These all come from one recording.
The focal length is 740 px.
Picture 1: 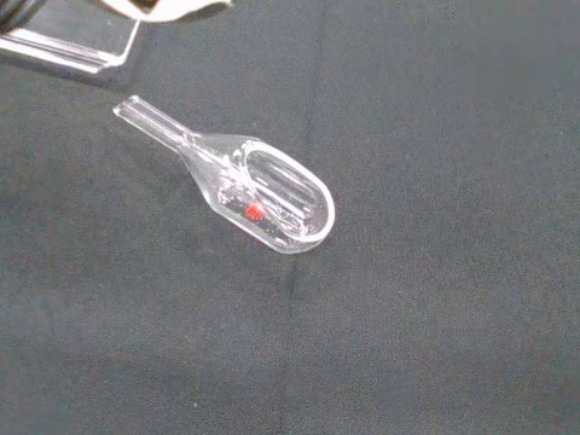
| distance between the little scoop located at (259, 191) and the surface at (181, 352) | 7.6 centimetres |
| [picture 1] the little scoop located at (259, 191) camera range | 31.2 centimetres |
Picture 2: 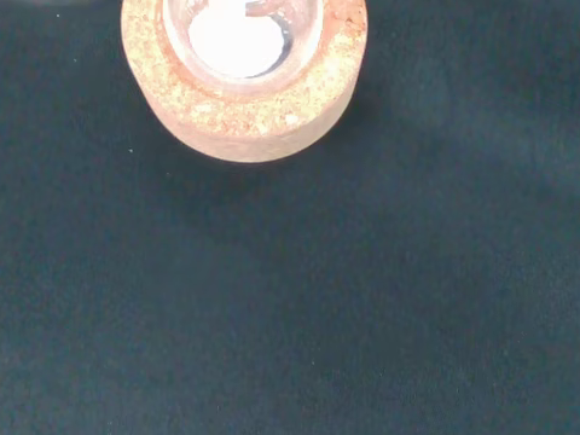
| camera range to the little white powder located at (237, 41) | 22.8 centimetres |
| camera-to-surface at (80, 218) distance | 25.2 centimetres |
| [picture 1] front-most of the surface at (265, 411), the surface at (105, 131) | the surface at (265, 411) |
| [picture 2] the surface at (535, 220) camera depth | 25.7 centimetres |
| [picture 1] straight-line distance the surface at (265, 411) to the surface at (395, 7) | 26.1 centimetres |
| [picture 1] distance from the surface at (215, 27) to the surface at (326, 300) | 16.3 centimetres |
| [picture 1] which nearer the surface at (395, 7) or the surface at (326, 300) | the surface at (326, 300) |
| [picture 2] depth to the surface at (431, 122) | 26.4 centimetres |
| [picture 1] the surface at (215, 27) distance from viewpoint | 38.4 centimetres |
